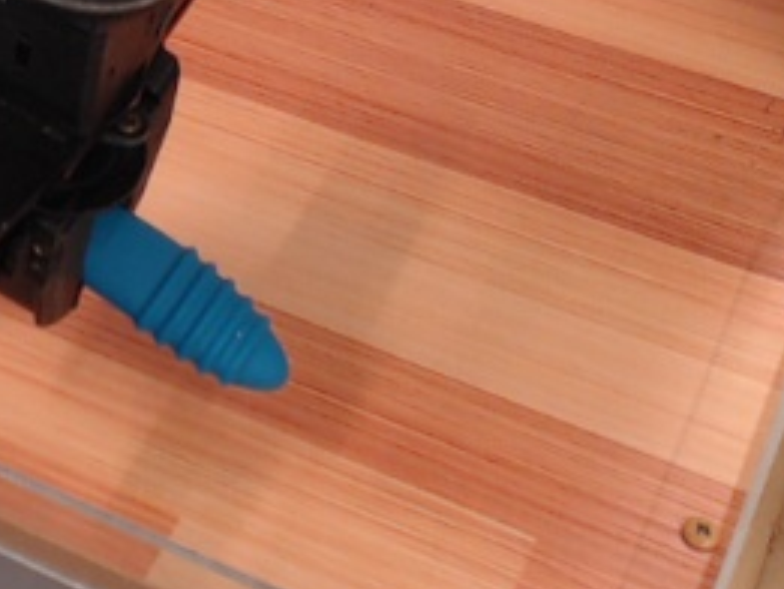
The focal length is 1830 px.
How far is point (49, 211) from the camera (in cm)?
35.1
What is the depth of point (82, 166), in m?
0.407
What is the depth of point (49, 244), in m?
0.352
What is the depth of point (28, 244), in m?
0.356
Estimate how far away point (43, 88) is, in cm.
33.9
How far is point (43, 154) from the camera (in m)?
0.342
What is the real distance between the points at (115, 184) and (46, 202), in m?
0.054
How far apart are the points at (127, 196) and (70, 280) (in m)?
0.035
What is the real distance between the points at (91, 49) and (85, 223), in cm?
5.1
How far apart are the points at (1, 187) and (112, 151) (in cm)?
6.3
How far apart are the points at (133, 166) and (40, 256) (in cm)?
4.6
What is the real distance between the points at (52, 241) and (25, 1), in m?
0.053
